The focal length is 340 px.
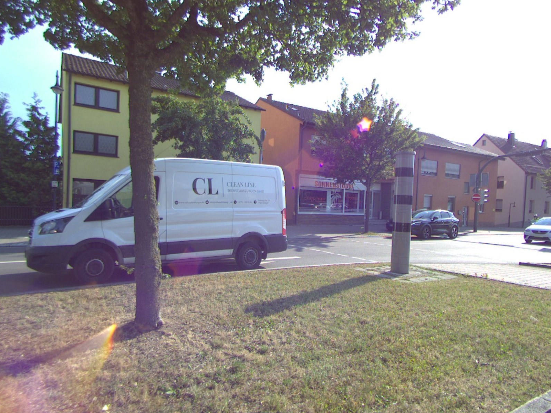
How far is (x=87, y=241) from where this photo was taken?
5.91 metres

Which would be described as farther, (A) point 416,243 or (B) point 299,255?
(A) point 416,243

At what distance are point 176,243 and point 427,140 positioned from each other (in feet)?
94.9

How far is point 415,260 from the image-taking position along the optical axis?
32.2 ft

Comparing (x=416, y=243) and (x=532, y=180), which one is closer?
(x=416, y=243)

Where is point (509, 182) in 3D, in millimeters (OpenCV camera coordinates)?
(26838, -2626, 40095)

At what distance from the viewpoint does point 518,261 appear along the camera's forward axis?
1064 centimetres

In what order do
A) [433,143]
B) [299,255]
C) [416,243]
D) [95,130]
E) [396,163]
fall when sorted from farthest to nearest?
[433,143] → [95,130] → [416,243] → [299,255] → [396,163]

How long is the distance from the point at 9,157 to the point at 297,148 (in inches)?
631

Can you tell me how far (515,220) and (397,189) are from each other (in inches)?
1578

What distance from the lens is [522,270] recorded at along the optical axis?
28.9 feet

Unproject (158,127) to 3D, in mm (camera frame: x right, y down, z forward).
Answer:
(-4484, -2916, 12864)

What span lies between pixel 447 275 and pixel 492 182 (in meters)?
40.7

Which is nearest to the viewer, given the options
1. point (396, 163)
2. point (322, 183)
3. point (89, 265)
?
point (89, 265)

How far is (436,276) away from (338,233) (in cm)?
1099

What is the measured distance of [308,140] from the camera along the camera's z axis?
23702 millimetres

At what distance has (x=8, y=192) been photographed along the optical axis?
14.6 m

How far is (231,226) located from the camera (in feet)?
24.6

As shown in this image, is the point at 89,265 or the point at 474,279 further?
the point at 474,279

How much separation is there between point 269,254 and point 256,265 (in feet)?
1.39

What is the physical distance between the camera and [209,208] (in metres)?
7.22

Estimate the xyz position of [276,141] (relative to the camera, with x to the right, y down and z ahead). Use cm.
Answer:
(4, -464, 2524)

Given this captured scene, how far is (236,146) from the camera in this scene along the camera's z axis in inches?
617
